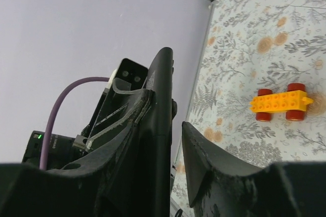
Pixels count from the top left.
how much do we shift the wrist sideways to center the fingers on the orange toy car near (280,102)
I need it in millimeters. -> right 208
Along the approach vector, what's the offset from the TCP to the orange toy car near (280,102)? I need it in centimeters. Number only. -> 15.3
